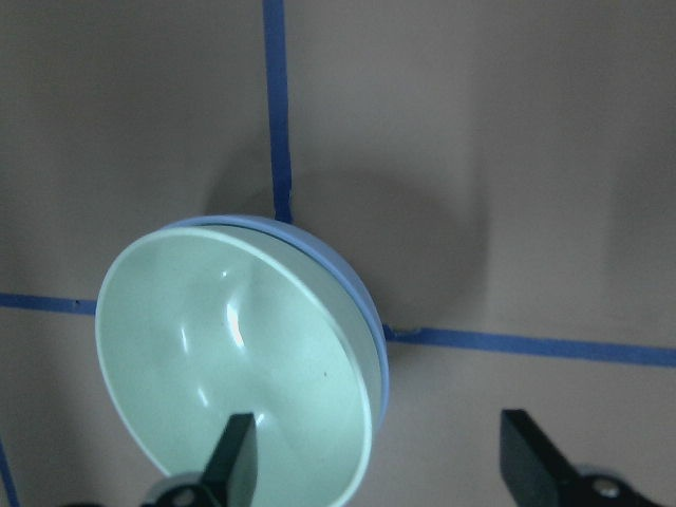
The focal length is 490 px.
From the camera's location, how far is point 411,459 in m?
0.28

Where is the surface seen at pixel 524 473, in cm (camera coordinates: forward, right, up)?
(12.9, 4.9, -5.8)

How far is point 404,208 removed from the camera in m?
0.23

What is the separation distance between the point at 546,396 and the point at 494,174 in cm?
11.4

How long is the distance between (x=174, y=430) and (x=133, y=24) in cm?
20.1

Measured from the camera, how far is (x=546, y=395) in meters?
0.24

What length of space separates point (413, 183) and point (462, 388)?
0.359 feet

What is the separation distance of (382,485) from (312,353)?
0.329ft

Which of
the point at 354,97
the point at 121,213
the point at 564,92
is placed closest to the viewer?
the point at 564,92

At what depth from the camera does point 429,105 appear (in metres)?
0.22

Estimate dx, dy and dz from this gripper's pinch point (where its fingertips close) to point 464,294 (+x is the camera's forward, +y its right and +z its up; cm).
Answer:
(7.8, 4.8, 3.8)

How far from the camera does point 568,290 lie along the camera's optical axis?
0.23 m

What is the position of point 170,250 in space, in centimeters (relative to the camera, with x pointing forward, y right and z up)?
(22.0, -7.6, 0.1)

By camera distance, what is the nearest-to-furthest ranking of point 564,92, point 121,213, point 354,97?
point 564,92, point 354,97, point 121,213

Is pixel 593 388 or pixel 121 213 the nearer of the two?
pixel 593 388

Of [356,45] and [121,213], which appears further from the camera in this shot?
[121,213]

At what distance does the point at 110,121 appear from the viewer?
25.7cm

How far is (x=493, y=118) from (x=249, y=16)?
119mm

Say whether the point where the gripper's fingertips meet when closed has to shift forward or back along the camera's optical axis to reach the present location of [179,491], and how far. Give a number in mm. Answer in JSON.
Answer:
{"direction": "back", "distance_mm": 55}

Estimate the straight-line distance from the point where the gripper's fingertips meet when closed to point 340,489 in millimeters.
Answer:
62

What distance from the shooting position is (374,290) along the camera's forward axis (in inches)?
9.83

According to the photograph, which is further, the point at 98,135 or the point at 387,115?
the point at 98,135

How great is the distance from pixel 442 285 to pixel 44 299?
24.4cm

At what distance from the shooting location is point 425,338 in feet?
0.82

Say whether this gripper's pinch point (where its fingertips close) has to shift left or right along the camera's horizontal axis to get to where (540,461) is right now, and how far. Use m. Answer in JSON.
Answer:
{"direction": "right", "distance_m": 0.037}

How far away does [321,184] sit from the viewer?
239mm

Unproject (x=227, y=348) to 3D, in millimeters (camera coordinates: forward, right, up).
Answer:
(261, -60, -50)
